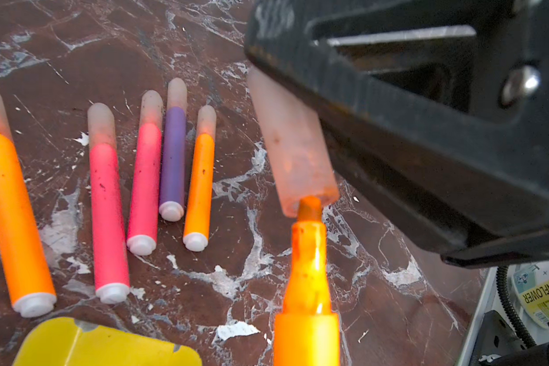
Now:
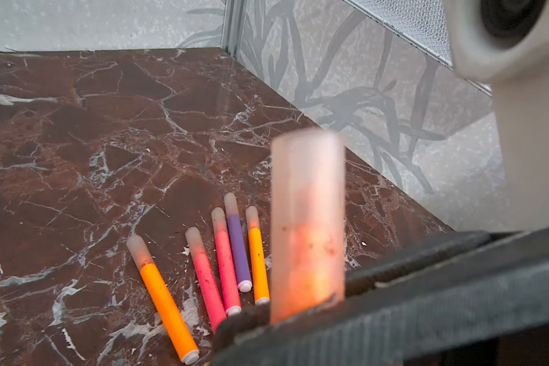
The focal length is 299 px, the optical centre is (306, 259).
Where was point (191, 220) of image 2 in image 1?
[106, 99]
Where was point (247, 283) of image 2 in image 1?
[175, 207]
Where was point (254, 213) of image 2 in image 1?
[211, 117]
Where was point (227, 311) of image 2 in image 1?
[129, 241]
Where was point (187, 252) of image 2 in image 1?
[85, 141]
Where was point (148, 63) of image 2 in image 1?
out of view
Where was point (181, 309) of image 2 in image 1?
[43, 223]
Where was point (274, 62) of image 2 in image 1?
out of view
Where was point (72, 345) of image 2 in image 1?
out of view
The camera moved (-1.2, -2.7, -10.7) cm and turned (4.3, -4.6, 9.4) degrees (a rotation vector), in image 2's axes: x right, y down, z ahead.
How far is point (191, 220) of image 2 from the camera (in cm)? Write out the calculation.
In image 1: (106, 99)
Lens distortion: small, but non-square pixels can throw off triangulation
Estimated depth ≈ 35.3 cm
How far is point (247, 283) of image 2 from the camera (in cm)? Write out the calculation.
In image 1: (175, 207)
Lens distortion: small
Without the rotation = (175, 207) rotated by (-4.3, 4.6, -9.4) degrees = (199, 250)
Shift in x = 199 - 247 = -48 px
Pixels from centre = 199 - 306 = -107 px
Depth = (focal length * move right - pixels from centre * move ahead) / shift = (299 * (-1.2) - (-107) * (-10.7)) / (-48) = (-358.8 - 1144.9) / (-48) = -1503.7 / (-48) = 31.3 cm
